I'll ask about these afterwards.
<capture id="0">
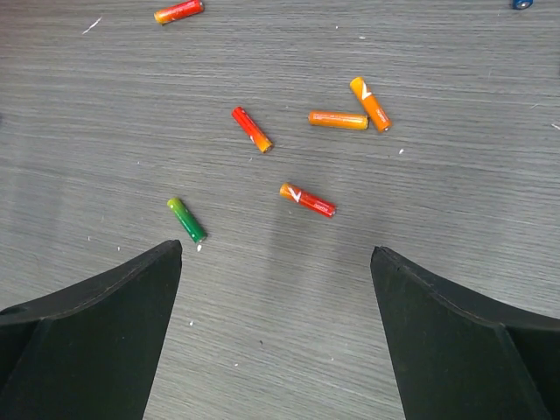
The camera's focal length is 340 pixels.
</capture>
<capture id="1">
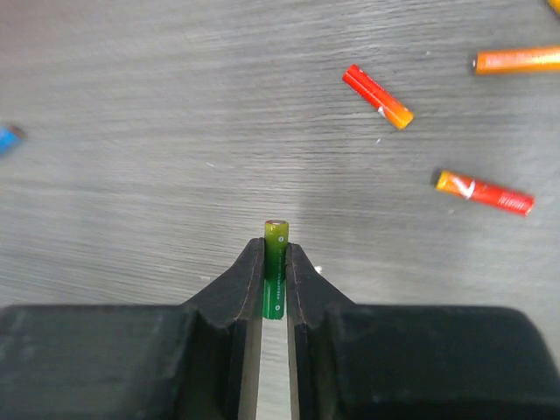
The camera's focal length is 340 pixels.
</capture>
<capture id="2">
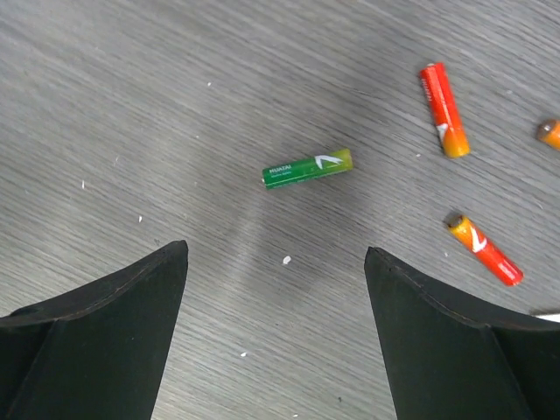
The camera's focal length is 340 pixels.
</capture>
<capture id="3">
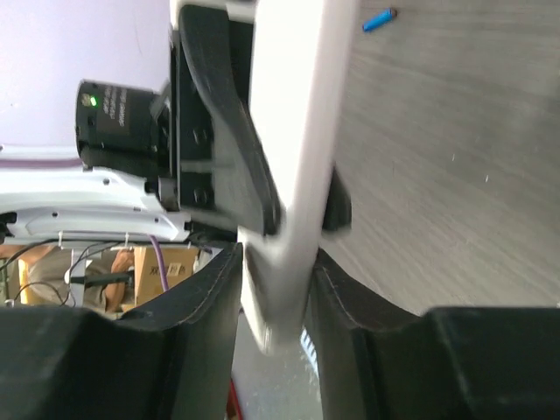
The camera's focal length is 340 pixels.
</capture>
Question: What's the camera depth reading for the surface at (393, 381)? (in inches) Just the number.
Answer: 2.0

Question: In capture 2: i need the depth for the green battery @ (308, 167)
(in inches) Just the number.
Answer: 6.3

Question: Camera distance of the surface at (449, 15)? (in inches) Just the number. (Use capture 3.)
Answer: 11.3

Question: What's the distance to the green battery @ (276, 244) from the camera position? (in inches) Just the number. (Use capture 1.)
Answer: 5.5

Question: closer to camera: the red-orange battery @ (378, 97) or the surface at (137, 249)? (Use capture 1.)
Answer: red-orange battery @ (378, 97)

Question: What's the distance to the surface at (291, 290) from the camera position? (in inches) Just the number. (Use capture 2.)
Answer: 7.2

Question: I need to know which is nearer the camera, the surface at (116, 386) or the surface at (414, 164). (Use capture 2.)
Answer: surface at (116, 386)

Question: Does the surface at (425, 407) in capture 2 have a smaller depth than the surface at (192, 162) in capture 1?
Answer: Yep

